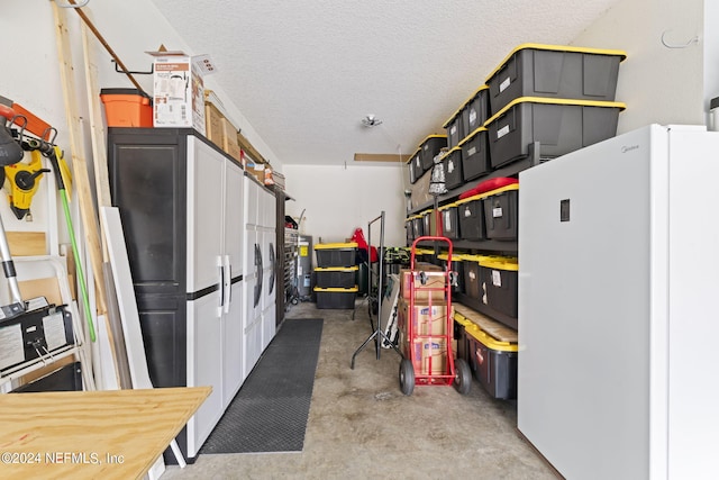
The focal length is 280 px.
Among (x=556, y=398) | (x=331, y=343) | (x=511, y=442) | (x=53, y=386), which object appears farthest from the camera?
(x=331, y=343)

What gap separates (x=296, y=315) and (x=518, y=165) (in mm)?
3645

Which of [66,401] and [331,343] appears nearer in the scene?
[66,401]

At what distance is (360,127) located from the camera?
154 inches

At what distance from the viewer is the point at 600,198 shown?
1181 mm

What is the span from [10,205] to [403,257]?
4.45m

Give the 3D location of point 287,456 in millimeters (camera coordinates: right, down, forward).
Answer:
(-404, 1208, 1585)

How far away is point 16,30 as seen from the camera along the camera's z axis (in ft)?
3.77

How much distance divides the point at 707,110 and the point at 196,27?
3.12 metres

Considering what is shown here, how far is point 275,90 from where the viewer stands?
2.94 m

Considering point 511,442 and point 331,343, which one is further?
point 331,343

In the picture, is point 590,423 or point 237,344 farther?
point 237,344

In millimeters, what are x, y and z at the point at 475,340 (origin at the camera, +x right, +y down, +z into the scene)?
(858, 738, 2100)

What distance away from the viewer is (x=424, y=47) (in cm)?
229

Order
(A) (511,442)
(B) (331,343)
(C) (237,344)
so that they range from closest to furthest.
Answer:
(A) (511,442)
(C) (237,344)
(B) (331,343)

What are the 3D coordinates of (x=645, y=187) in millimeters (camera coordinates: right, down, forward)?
(1019, -188, 1014)

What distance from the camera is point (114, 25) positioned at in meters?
1.62

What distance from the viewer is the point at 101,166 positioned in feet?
4.63

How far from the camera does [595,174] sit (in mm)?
1199

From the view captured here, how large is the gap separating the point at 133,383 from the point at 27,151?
1.10 metres

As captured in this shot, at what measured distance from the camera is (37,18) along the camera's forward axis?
4.00ft

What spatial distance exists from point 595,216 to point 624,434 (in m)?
0.84

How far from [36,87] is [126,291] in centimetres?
96
